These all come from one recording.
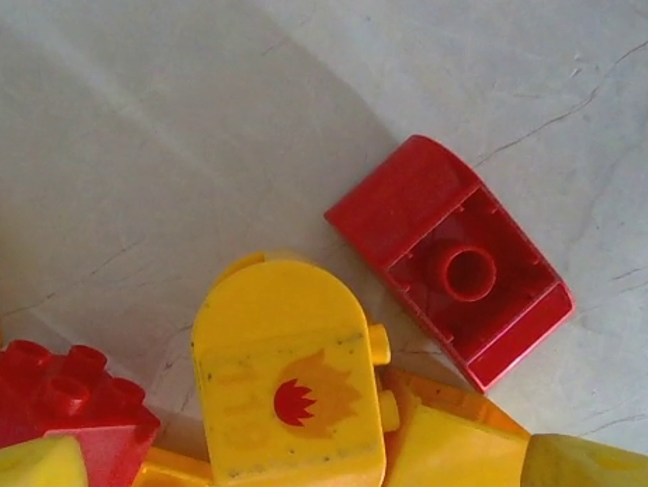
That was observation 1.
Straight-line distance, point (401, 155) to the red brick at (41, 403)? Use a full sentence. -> The distance from point (401, 155) to the red brick at (41, 403) is 98 millimeters.
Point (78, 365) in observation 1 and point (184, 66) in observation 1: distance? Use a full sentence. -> The real-world distance between point (78, 365) in observation 1 and point (184, 66) in observation 1 is approximately 78 millimeters.
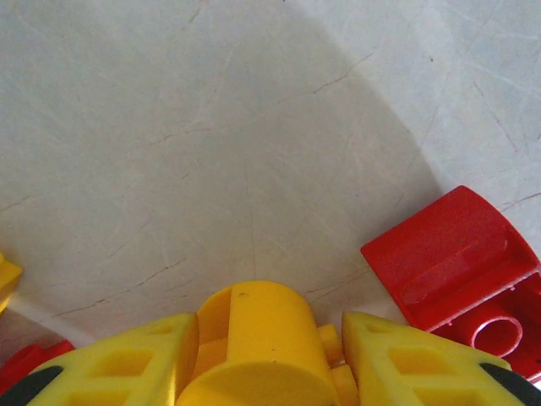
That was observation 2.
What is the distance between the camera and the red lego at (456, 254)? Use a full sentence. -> The depth at the red lego at (456, 254) is 77 millimeters.
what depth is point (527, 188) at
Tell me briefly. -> From the lens, point (527, 188) is about 92 millimeters away.
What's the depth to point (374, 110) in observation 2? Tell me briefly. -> The depth at point (374, 110) in observation 2 is 83 millimeters.
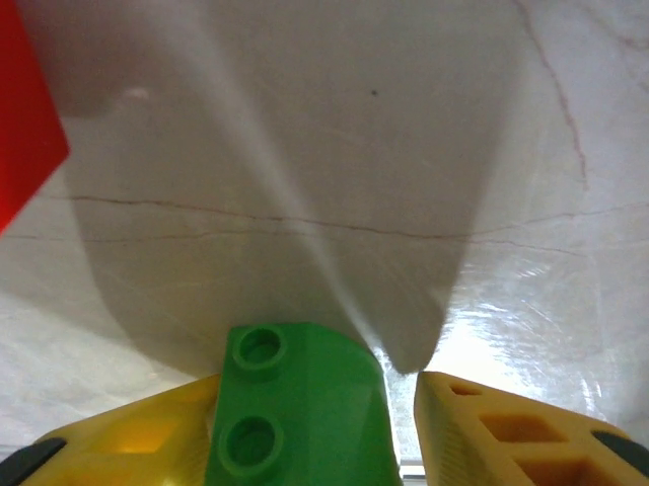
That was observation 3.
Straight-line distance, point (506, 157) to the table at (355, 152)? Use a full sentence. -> The distance separating point (506, 157) and the table at (355, 152) is roughly 21 millimeters.
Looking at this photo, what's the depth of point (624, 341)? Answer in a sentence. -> The distance from the camera to point (624, 341) comes out to 86 millimeters.
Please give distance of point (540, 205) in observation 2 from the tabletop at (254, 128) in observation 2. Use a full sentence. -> The real-world distance between point (540, 205) in observation 2 and the tabletop at (254, 128) in observation 2 is approximately 85 millimeters.
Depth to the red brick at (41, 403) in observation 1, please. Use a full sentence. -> From where the picture was taken, the red brick at (41, 403) in observation 1 is about 107 millimeters away.
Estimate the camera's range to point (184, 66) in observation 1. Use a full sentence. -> The camera sees point (184, 66) in observation 1 at a depth of 141 millimeters.
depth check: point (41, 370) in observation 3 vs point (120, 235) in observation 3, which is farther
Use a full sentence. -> Of point (41, 370) in observation 3 and point (120, 235) in observation 3, the one sitting further away is point (41, 370) in observation 3.
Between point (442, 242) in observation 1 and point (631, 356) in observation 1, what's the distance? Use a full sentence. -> The real-world distance between point (442, 242) in observation 1 and point (631, 356) in observation 1 is approximately 75 millimeters.
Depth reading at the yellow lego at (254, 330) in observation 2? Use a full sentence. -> The camera sees the yellow lego at (254, 330) in observation 2 at a depth of 75 millimeters.
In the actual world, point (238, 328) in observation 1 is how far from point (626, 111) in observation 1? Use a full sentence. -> A straight line from point (238, 328) in observation 1 to point (626, 111) in observation 1 would be 122 millimeters long.
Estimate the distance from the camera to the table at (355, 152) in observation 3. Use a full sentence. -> The distance from the camera to the table at (355, 152) in observation 3 is 53 millimeters.
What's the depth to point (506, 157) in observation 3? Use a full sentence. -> The camera is separated from point (506, 157) in observation 3 by 54 millimeters.
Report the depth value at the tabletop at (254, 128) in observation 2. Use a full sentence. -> In camera coordinates, the tabletop at (254, 128) in observation 2 has a depth of 83 millimeters.
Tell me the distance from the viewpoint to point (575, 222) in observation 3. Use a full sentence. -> Along the camera's viewing axis, point (575, 222) in observation 3 is 62 millimeters out.
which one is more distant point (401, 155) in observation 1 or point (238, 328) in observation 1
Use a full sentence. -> Looking at point (401, 155) in observation 1 and point (238, 328) in observation 1, the one further back is point (401, 155) in observation 1.
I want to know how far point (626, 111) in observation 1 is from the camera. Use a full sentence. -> Measured from the camera, point (626, 111) in observation 1 is 156 millimeters away.
